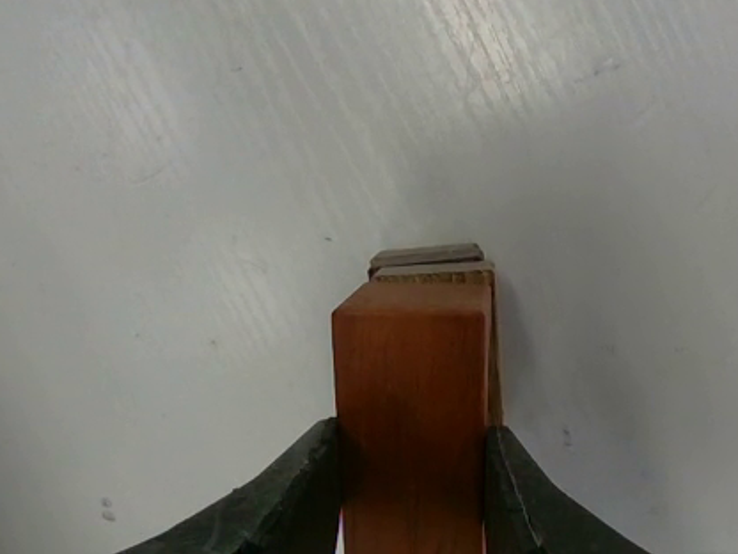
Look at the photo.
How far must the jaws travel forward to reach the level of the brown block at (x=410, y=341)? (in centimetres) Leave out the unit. 0.5
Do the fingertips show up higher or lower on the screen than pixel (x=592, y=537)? higher
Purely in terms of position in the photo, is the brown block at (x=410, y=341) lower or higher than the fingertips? higher
